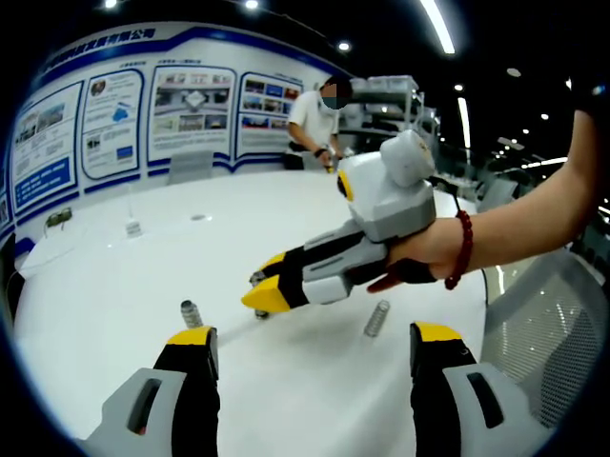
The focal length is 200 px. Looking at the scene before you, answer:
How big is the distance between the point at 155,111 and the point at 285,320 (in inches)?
87.19

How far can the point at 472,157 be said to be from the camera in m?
3.410

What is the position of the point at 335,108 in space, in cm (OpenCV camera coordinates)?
(19.1, -95.7, 132.2)

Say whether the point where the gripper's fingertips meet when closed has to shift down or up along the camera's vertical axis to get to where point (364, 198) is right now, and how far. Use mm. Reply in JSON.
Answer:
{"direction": "up", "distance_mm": 83}

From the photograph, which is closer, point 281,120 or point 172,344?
point 172,344

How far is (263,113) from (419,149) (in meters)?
2.574

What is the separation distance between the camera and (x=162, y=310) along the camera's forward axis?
7.27 inches

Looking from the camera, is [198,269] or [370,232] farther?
[198,269]

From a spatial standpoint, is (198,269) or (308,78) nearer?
(198,269)

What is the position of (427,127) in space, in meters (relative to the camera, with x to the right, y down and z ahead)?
(2.093, -1.898, 2.793)

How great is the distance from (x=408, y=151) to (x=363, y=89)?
2.760 meters

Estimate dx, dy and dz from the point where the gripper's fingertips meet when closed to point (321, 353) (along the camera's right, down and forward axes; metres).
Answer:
(0.008, 0.058, 0.056)

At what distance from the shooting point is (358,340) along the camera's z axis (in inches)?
7.38

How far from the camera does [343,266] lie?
14.3cm

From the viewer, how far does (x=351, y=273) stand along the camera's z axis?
0.496 ft

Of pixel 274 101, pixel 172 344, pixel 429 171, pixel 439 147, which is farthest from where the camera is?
pixel 439 147

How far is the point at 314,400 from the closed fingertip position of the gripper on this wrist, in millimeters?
80

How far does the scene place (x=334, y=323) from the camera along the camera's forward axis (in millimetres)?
210

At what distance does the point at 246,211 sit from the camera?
1.718 feet

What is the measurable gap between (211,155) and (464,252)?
5.875ft

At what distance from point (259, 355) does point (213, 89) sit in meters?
2.400

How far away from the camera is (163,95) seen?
1229mm

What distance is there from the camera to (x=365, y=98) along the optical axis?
7.600ft

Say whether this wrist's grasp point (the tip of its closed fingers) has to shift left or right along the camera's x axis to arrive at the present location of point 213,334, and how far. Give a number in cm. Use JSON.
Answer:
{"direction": "left", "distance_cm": 5.6}

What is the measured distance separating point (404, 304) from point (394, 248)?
14.1 cm

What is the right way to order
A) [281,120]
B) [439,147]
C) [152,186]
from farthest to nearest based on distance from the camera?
[439,147] → [281,120] → [152,186]

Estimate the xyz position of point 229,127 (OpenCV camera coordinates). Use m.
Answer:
(-0.913, -1.204, 1.929)
